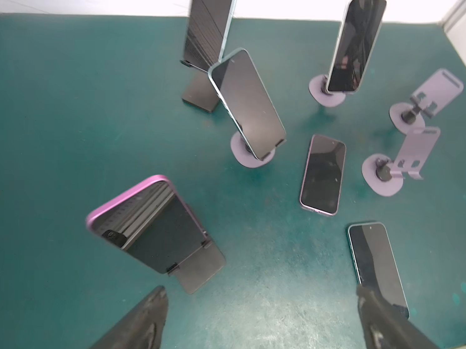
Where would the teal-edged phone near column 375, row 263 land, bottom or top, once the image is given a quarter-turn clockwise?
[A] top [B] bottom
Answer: B
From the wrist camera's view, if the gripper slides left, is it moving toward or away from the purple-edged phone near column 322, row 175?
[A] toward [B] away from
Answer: B
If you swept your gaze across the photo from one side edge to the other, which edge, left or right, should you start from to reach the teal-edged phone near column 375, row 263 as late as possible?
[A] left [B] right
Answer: A
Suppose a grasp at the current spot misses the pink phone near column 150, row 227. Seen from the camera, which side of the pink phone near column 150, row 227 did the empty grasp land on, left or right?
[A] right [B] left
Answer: A
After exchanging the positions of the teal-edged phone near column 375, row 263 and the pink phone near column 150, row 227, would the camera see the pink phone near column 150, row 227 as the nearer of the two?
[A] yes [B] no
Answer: B
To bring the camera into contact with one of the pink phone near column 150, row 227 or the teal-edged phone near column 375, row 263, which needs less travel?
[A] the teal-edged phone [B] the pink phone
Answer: B
